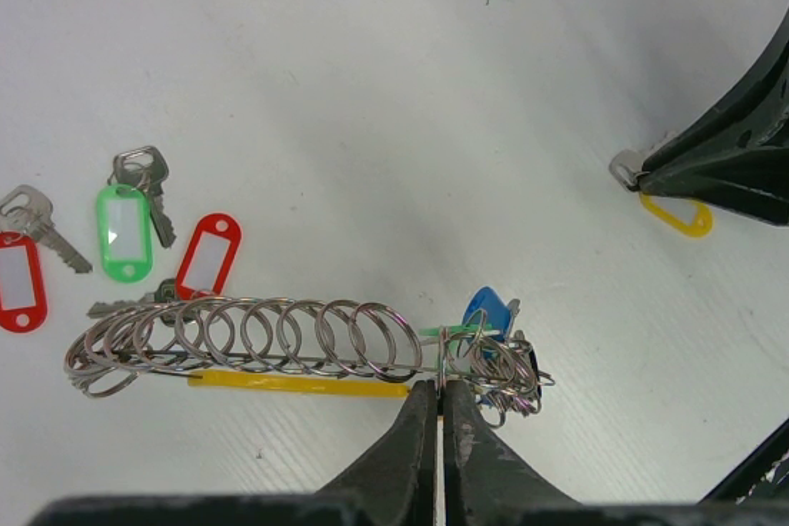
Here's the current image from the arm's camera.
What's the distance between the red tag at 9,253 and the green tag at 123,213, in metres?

Going straight from the red tag at 9,253 to the green tag at 123,213 covers 0.055 metres.

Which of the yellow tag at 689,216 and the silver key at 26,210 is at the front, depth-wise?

Between the silver key at 26,210 and the yellow tag at 689,216, the nearer to the camera turns out to be the silver key.

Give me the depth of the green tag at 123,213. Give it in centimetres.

In this image, the depth of the green tag at 123,213 is roughly 27.0 centimetres.

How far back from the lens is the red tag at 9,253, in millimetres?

Measured from the camera, the red tag at 9,253 is 264 millimetres away.

